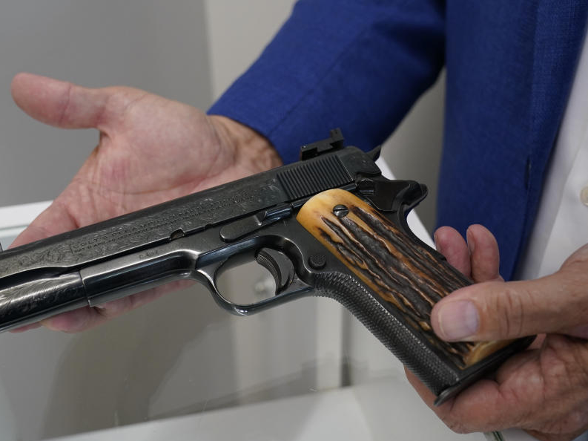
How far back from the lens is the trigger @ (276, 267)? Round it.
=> Around 0.37 meters
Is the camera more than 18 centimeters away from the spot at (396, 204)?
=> Yes
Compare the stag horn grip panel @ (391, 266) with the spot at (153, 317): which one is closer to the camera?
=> The stag horn grip panel @ (391, 266)
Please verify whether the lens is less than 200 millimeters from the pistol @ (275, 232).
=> No
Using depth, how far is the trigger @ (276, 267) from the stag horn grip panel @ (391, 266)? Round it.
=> Around 0.06 meters
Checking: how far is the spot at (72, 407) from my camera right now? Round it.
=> Around 0.41 meters
